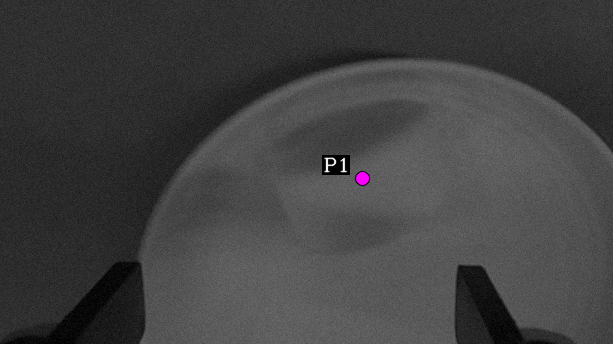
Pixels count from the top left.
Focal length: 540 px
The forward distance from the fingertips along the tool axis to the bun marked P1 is 4.6 centimetres.
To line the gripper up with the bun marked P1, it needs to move 2.2 centimetres right.
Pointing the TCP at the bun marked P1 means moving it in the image up.
